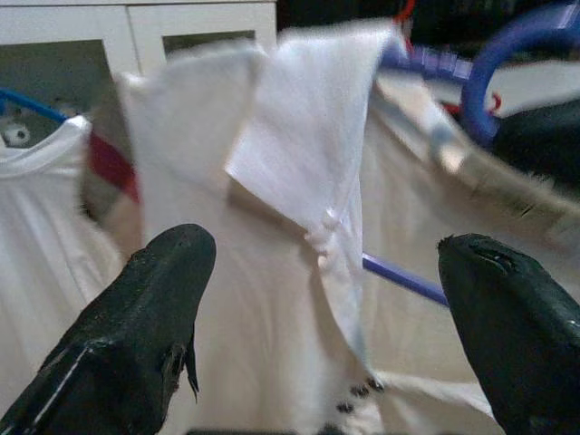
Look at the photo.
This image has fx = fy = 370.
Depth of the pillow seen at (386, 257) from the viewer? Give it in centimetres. I can't see the pillow here.
What's the as-the-crow-flies distance from the spot at (282, 101) to the spot at (448, 130)? Give it in centimetres. ~6.6 cm.
please estimate depth for the collar seen at (299, 136)
Give it in centimetres. ~15.3 cm.
